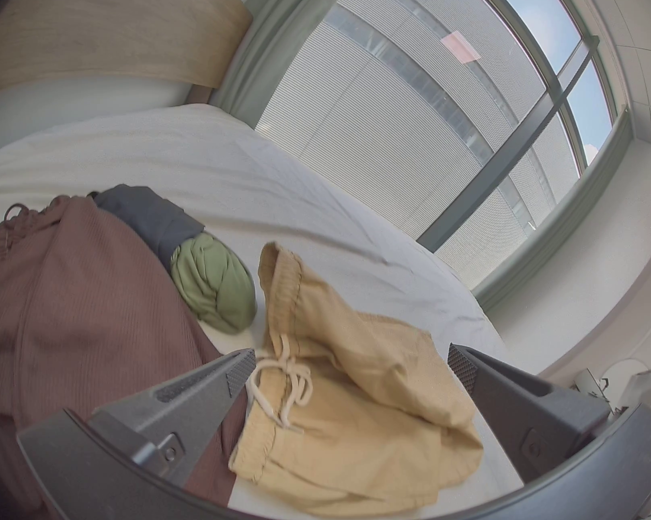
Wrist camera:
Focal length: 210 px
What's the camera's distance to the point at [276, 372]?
21.7 centimeters
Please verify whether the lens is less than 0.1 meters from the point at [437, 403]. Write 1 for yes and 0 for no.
0
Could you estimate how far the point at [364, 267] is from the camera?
54.9 centimeters
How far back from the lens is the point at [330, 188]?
91.2 centimeters
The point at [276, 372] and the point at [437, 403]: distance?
23.9 centimeters
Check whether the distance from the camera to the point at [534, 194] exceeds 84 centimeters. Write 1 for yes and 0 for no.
1
